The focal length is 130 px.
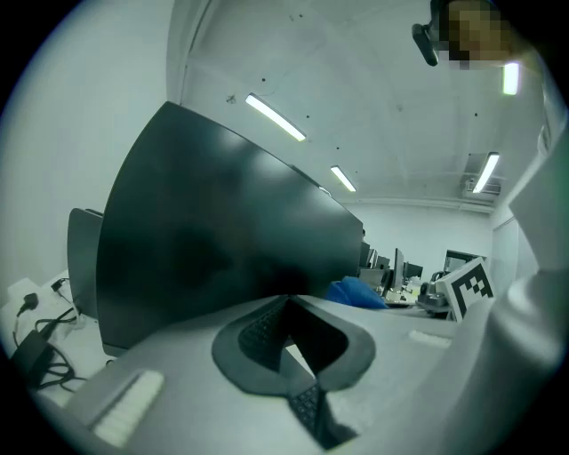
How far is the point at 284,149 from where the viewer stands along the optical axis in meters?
3.144

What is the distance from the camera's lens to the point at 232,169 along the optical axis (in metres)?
0.169

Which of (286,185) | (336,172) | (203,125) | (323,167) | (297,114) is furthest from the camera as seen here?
(323,167)

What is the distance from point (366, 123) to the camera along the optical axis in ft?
6.054

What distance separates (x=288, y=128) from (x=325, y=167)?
1858mm

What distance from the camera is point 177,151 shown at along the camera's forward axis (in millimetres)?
125

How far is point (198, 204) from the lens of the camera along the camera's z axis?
0.475 feet

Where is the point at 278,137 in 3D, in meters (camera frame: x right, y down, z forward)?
(-0.160, -2.133, 2.790)

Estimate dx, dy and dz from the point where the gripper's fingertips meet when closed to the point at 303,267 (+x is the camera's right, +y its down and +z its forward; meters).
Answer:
(0.026, 0.021, 0.138)

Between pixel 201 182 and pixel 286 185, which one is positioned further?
pixel 286 185

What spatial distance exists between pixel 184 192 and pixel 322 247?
0.261 meters

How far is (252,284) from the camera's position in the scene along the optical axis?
0.188m

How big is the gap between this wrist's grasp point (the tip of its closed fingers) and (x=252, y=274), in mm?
98

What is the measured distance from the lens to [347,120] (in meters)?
1.958

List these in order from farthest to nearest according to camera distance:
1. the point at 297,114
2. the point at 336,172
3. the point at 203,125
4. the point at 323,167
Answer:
the point at 323,167 > the point at 336,172 > the point at 297,114 > the point at 203,125

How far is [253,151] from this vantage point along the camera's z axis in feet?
0.607

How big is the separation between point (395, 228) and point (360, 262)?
2872 millimetres

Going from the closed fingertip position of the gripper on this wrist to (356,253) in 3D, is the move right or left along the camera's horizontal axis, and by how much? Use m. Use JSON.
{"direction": "right", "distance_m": 0.212}

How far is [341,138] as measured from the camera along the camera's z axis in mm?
2401

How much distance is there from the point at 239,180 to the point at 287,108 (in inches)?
113.57

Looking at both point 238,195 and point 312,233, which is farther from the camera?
point 312,233

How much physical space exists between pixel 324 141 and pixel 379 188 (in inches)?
88.76

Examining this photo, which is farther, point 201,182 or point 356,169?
point 356,169

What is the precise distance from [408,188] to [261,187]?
4.525 m

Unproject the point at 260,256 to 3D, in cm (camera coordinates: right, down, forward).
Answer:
(-3.7, 4.3, 19.6)

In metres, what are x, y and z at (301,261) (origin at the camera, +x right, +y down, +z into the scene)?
(0.030, 0.063, 0.246)

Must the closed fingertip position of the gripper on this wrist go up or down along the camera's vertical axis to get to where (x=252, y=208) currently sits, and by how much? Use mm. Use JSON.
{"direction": "up", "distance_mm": 82}
